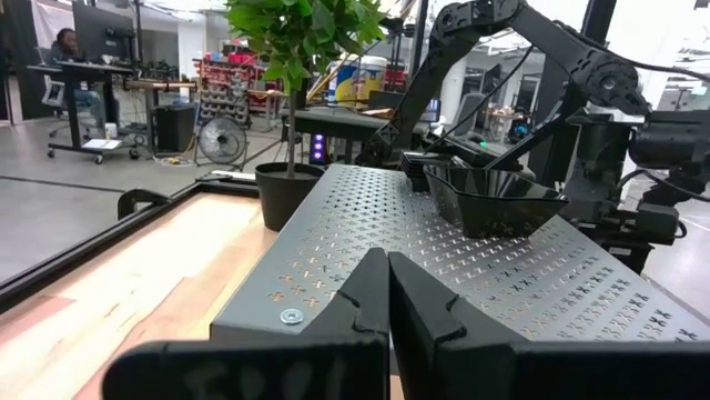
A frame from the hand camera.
how far is the wavy-edged glossy black dish at (492, 203) off the gripper centerline, left or right? I need it in cm.
Answer: 8.4 cm right
Would moving the gripper 20 cm in its pointing direction leave it still before the wavy-edged glossy black dish at (492, 203)? Answer yes or no.
Answer: no
